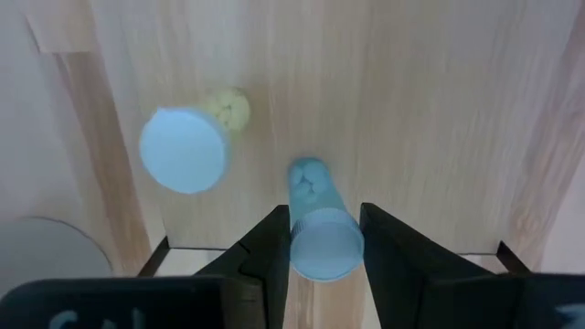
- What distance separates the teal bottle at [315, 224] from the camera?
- About 9.3cm.
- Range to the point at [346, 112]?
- 14.3cm from the camera.
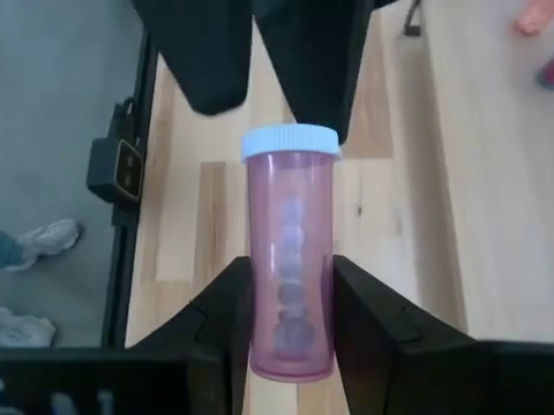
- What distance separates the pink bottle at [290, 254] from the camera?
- About 9.1cm.
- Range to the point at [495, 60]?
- 31.7cm from the camera.
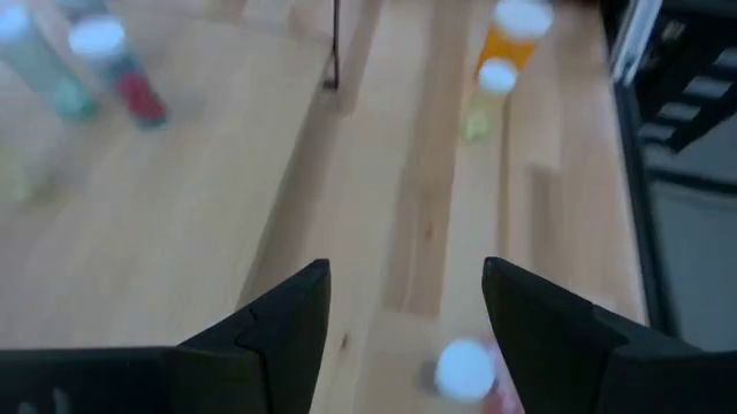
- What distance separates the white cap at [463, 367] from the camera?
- About 17.1cm.
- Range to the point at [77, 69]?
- 25.6cm from the camera.
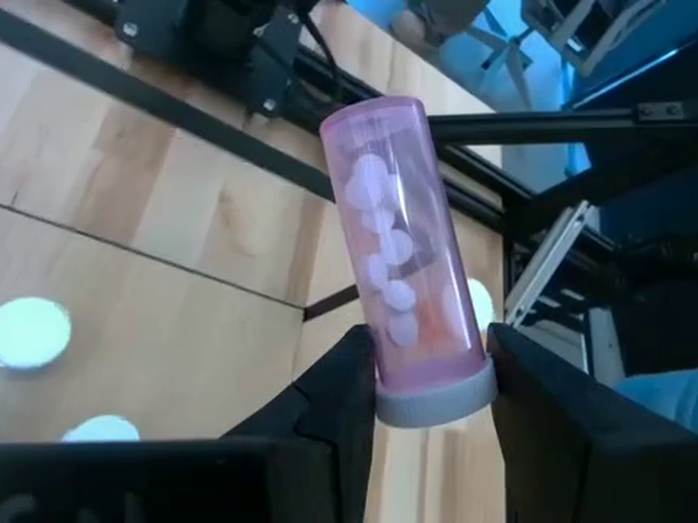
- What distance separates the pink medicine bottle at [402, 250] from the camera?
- About 9.2cm.
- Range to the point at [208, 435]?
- 26.4cm from the camera.
